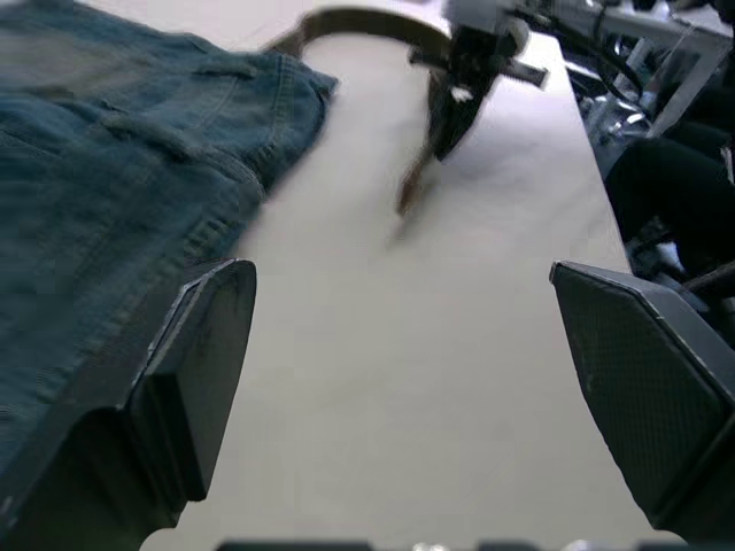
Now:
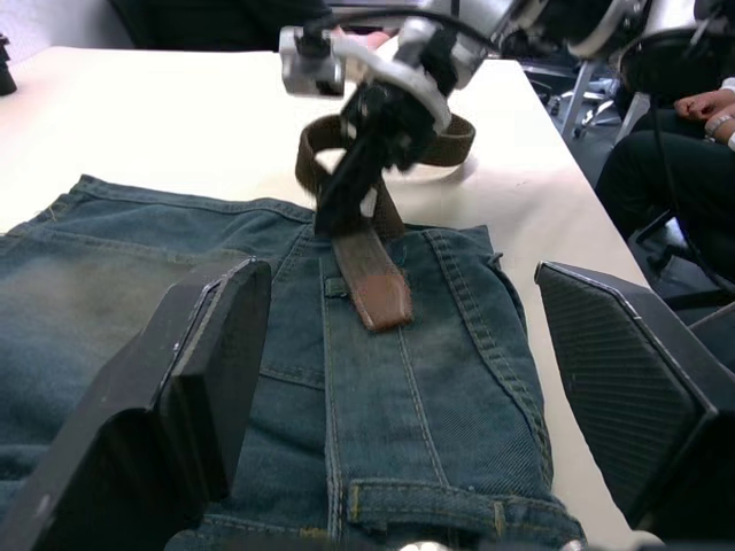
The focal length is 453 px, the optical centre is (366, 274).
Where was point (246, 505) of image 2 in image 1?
hidden
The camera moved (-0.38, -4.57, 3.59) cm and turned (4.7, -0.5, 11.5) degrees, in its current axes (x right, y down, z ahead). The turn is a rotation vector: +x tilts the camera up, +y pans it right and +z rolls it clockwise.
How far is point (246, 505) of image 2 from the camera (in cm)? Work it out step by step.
Same point in image 1: hidden, so can't triangulate
Depth ≈ 18.1 cm
